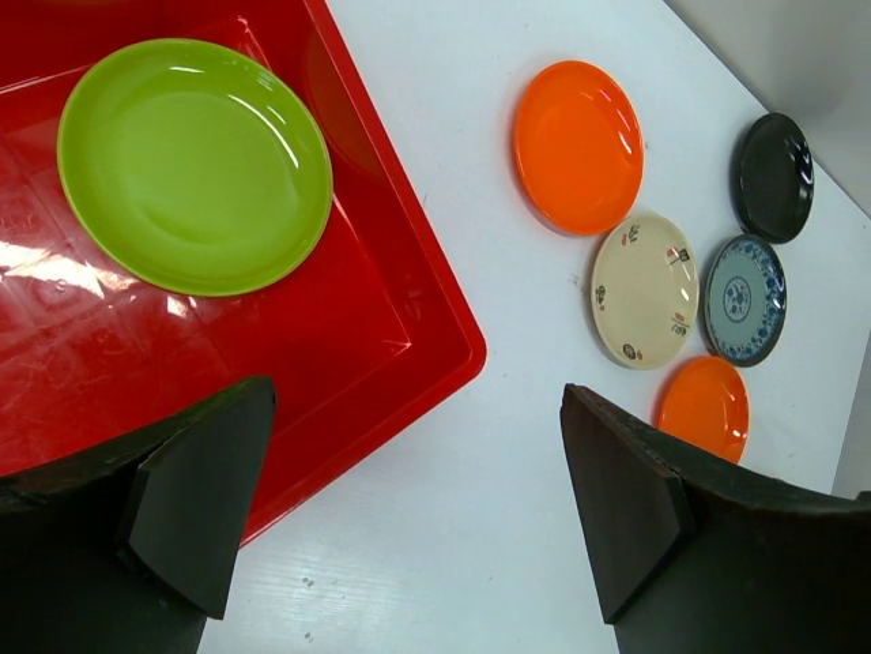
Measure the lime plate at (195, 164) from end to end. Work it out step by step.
Real span: about 14.7 cm
Endpoints: (107, 254), (280, 81)
Span in the image = sqrt((280 - 107)^2 + (254 - 81)^2) = 245 px
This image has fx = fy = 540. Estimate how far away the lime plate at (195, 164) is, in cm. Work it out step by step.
Distance = focal length * real span / span in the image = 540 * 14.7 / 245 = 32.4 cm
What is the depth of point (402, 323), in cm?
40.5
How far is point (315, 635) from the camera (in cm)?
39.0
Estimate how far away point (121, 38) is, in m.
0.30
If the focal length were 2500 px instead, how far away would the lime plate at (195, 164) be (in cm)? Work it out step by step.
Distance = focal length * real span / span in the image = 2500 * 14.7 / 245 = 150.0 cm
